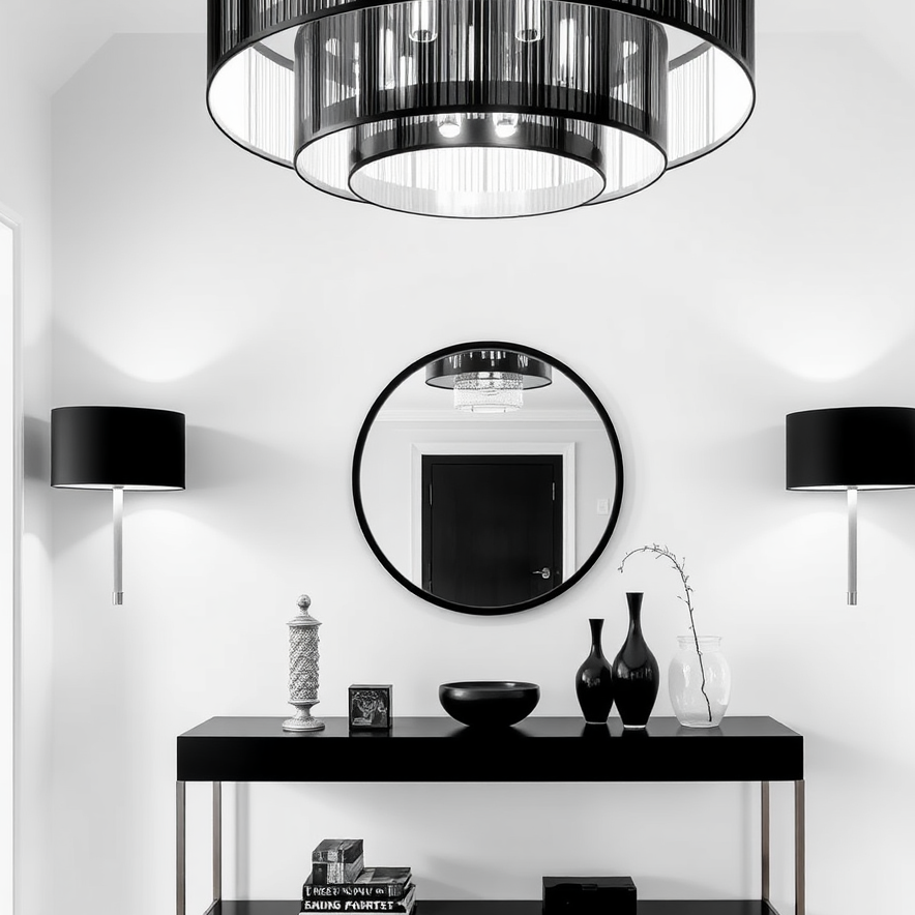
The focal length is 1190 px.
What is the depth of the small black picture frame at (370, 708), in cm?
351.2
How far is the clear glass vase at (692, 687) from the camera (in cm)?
351.4
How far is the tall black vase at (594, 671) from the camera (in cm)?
355.5
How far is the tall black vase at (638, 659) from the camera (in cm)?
350.6
